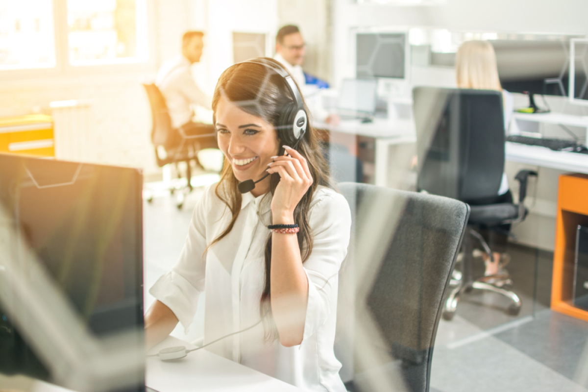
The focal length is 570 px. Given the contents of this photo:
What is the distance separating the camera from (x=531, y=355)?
6.05 feet

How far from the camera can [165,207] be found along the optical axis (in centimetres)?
229

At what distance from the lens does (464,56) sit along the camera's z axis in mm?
2408

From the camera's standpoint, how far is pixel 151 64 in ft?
6.85

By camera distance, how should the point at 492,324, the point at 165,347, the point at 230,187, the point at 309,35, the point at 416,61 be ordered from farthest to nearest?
1. the point at 416,61
2. the point at 309,35
3. the point at 492,324
4. the point at 230,187
5. the point at 165,347

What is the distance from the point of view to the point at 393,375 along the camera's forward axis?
956 mm

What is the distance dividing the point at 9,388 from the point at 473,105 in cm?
174

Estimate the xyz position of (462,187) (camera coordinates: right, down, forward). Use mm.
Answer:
(614, -29, 2070)

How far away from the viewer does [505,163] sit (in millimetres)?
2363

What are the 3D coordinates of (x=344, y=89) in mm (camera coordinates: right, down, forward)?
(284, -600, 3213)

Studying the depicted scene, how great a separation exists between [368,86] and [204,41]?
1313 mm

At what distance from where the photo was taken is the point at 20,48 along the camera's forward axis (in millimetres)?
1687

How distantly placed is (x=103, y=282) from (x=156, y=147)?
1.59m

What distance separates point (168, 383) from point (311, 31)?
6.74 ft

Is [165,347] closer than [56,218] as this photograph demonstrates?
No

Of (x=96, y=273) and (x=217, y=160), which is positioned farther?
(x=217, y=160)

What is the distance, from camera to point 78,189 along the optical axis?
20.5 inches

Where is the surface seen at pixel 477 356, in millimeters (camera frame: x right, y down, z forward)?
(600, 525, 1851)

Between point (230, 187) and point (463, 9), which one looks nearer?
point (230, 187)

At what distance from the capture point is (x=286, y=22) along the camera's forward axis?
2291 mm

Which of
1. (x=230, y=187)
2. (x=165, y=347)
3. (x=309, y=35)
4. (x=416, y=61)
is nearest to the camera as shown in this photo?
(x=165, y=347)

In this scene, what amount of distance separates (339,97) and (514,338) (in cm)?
174

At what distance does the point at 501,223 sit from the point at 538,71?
32.5 inches
